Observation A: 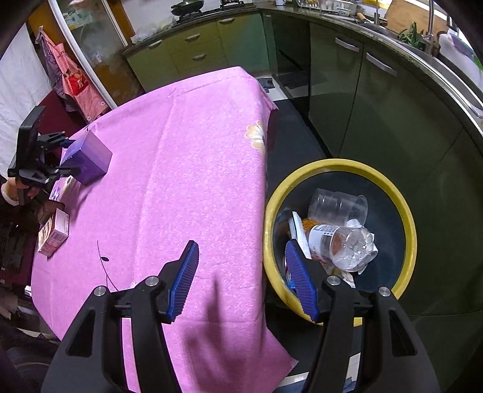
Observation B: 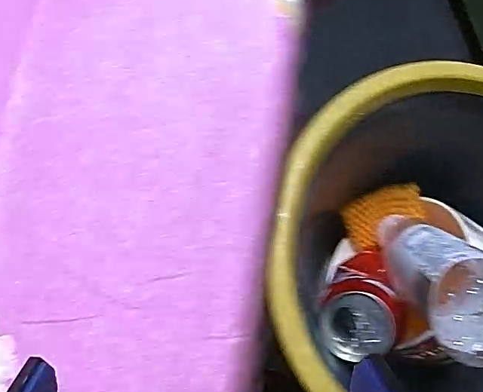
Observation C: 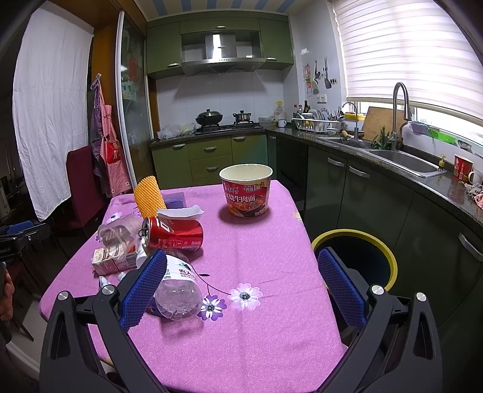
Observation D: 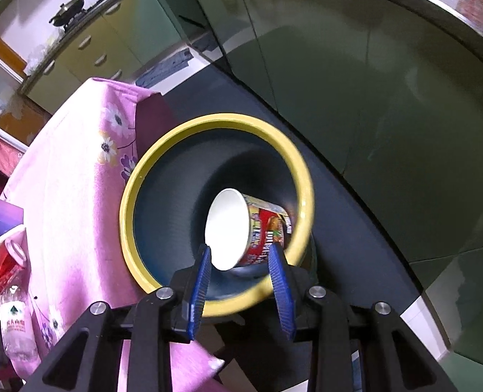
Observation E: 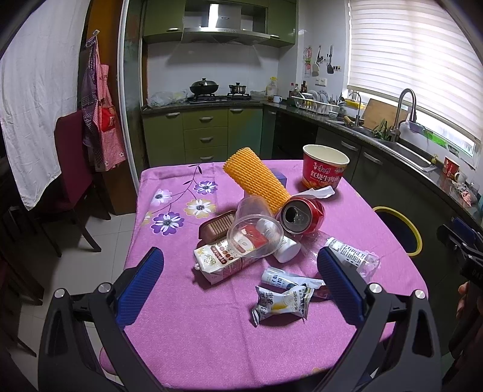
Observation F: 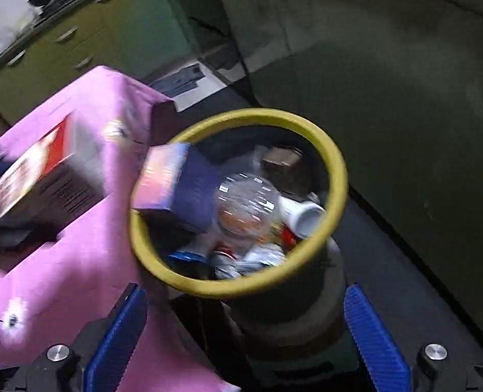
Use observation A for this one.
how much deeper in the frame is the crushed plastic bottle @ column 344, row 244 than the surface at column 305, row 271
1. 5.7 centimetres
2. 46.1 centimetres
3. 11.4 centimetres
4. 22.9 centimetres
3.
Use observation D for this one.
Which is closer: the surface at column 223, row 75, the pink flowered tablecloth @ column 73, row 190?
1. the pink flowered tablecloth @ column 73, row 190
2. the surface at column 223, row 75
1.
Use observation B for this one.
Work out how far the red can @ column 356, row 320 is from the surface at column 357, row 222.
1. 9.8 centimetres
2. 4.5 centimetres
1.
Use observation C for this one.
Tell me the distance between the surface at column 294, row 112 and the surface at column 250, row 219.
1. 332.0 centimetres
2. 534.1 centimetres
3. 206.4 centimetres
3.
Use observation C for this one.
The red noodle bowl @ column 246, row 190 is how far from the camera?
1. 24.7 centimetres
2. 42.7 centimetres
2.
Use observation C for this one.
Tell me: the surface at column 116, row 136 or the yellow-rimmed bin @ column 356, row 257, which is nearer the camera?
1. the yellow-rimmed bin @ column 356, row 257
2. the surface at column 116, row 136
1.
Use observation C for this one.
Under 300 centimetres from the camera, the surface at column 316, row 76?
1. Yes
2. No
1.
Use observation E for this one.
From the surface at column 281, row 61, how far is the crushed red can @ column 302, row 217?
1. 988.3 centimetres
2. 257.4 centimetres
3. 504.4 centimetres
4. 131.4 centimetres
2.
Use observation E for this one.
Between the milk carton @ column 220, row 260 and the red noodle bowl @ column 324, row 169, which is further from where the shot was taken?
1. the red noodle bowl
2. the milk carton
1.
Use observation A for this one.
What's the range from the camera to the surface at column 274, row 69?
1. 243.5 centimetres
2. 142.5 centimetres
2.
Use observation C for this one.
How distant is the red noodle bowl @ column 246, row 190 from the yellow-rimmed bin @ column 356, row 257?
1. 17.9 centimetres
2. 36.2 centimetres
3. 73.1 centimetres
2.
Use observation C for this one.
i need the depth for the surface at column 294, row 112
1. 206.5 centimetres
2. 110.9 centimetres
1.
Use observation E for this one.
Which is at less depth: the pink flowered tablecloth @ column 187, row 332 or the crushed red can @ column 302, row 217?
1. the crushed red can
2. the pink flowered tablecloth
2.
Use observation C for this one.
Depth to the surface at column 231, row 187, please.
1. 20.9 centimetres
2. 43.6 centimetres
2.
